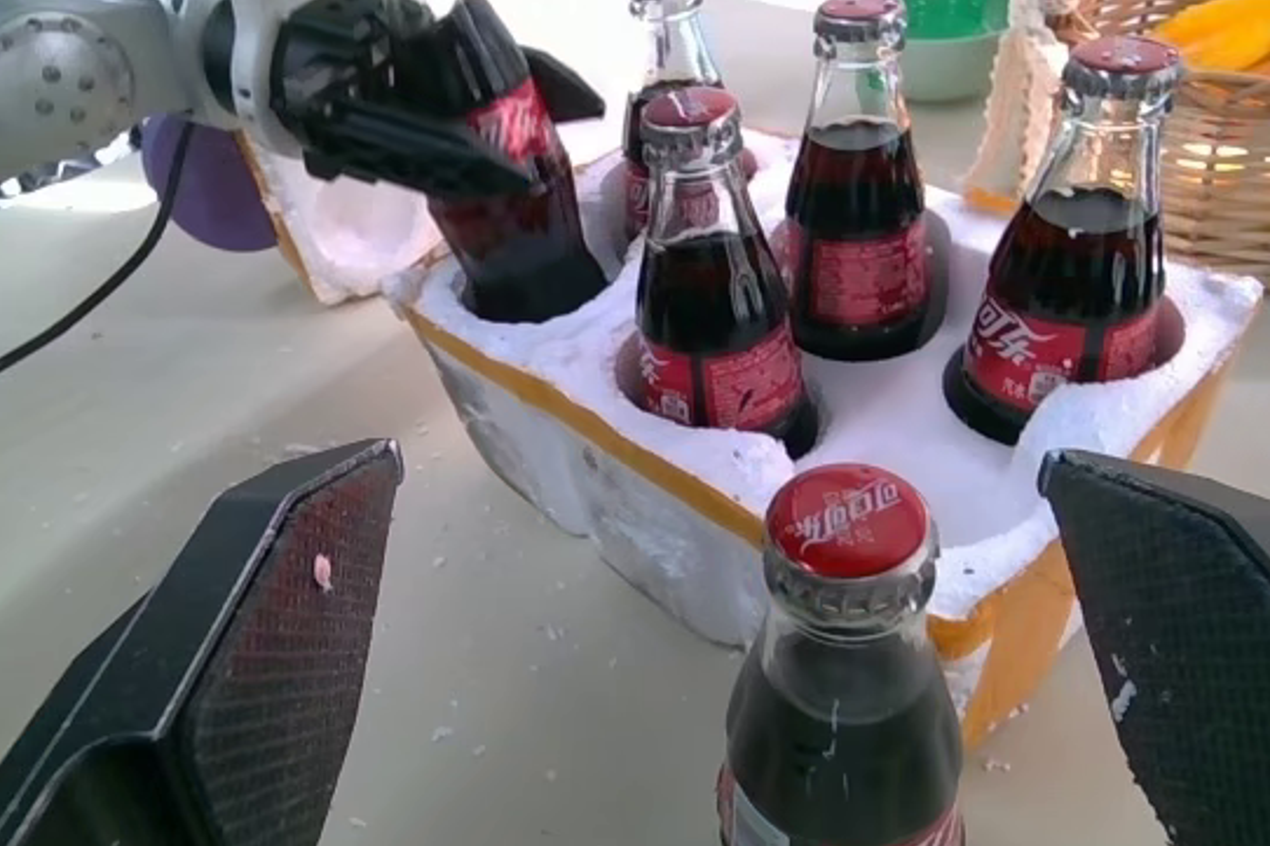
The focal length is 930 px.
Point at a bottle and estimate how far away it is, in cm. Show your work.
Position in the image: (840, 819)
Edges: (727, 726), (959, 726)
Size in pixels = 959 − 727 = 232 px
Physical size ≈ 4.5 cm
Depth = focal length × physical size ÷ size in pixels = 930 × 4.5 ÷ 232 = 18.0 cm
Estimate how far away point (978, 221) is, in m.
0.325
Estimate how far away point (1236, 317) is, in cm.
26.2
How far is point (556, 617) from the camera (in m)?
0.364
